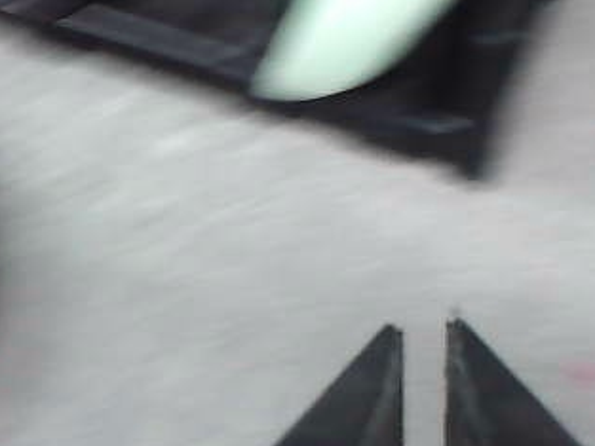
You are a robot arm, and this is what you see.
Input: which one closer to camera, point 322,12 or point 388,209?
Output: Point 322,12
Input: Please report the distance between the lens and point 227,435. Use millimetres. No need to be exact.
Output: 270 millimetres
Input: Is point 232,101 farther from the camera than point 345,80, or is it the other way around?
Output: Point 232,101
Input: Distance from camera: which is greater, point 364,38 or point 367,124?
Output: Point 367,124
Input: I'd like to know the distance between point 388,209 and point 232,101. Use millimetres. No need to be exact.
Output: 76 millimetres
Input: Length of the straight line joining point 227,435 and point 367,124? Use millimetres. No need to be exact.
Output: 114 millimetres
